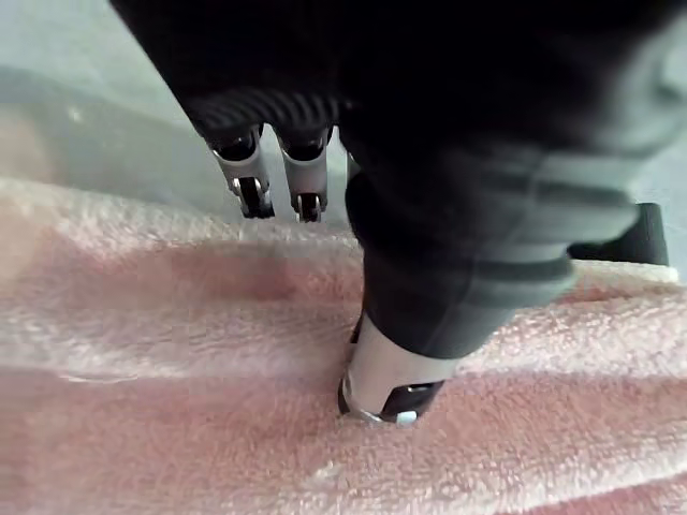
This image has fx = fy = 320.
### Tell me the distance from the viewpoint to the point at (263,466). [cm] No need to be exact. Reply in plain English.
In this image, the depth of the point at (263,466) is roughly 10 cm.

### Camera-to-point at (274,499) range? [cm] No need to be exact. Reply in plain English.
From where the picture was taken, the point at (274,499) is about 10 cm away.

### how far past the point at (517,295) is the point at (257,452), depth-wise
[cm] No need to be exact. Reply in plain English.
Depth-wise, the point at (257,452) exceeds the point at (517,295) by 4 cm.

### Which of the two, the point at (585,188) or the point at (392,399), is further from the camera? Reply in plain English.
Of the pair the point at (585,188) and the point at (392,399), the one farther out is the point at (392,399).

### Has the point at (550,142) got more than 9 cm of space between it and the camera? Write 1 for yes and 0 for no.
0

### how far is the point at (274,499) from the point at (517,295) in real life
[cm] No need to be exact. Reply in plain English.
The real-world distance between the point at (517,295) and the point at (274,499) is approximately 9 cm.

